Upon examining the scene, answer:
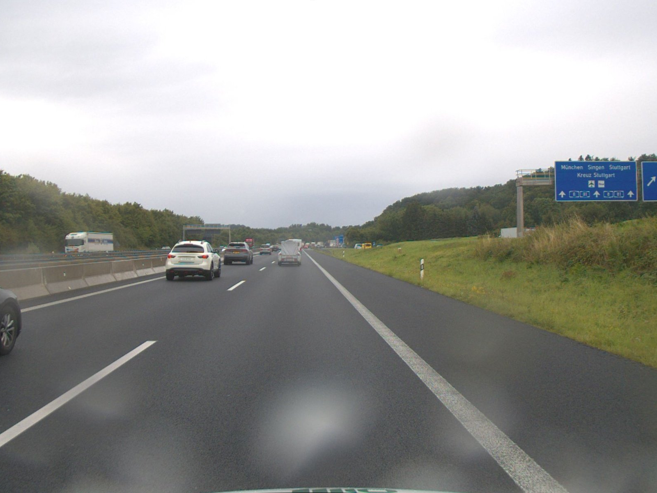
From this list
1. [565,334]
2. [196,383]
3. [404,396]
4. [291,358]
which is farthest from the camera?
[565,334]

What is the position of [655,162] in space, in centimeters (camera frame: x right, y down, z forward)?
(3453, -846, 7102)

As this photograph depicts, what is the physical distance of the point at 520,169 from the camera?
6969cm

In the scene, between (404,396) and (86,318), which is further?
(86,318)

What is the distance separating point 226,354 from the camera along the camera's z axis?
927cm

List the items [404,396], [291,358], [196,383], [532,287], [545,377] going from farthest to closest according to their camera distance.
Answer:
[532,287] > [291,358] > [545,377] > [196,383] > [404,396]

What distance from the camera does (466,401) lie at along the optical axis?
6.73 metres

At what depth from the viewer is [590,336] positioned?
11573 millimetres

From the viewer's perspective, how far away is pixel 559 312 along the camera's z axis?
15.3m

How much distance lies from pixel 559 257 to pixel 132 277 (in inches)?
679

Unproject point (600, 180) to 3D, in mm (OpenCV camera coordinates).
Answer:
(28404, -6522, 70196)

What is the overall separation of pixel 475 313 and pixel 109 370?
374 inches

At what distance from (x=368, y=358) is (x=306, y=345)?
148 cm

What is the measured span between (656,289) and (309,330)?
9.34 m

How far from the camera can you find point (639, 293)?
16.9m

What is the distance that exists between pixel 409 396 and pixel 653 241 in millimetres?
15214

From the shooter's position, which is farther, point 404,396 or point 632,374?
point 632,374

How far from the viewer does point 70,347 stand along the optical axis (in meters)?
9.79

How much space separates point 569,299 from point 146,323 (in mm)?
11571

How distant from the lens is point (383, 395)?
6.84 meters

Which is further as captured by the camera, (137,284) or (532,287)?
(137,284)

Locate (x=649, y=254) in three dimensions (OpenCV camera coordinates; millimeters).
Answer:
(9038, 209, 18919)

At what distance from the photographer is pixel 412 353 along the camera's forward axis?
9591 millimetres
